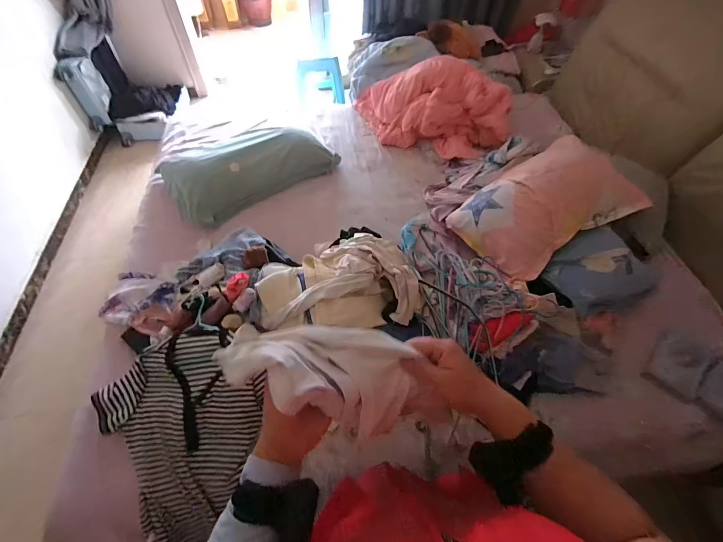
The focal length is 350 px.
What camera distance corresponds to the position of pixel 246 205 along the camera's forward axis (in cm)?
149.4

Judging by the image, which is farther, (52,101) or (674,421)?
(52,101)

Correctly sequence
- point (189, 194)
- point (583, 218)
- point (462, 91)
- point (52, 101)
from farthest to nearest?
point (52, 101), point (462, 91), point (189, 194), point (583, 218)

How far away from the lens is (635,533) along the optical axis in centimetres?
106.1

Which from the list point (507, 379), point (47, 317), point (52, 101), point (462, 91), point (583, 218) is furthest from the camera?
point (52, 101)

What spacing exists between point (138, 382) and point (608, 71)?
2.427 metres

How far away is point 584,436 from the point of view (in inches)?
45.05

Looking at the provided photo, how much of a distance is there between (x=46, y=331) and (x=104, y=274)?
430 millimetres

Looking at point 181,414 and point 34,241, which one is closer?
point 181,414

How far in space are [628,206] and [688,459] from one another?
876 mm

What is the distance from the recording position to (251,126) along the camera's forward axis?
1811 millimetres

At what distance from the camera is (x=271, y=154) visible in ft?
4.972

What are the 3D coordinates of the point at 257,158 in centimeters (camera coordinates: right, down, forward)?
(-44.9, -48.2, 149.2)

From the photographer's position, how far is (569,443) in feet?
3.807

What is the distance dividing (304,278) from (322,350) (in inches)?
27.70

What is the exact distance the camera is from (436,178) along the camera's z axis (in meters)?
1.648

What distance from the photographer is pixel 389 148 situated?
1.744 metres

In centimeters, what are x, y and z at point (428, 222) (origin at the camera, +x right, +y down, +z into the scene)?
(27.5, -20.0, 142.9)

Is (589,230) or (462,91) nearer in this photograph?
(589,230)

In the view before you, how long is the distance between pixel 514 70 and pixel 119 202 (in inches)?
109.39

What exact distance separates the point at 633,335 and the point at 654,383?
171 millimetres

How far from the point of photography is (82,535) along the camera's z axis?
1.058 m

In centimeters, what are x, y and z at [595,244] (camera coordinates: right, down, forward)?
(84.0, -9.4, 124.8)
